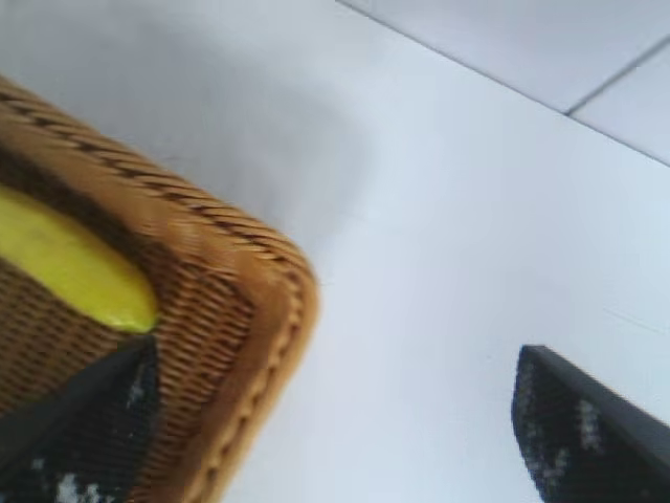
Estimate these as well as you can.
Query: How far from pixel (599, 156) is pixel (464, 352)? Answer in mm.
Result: 149 millimetres
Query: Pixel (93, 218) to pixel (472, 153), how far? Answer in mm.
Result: 232 millimetres
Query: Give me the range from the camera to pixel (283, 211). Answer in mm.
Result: 329 millimetres
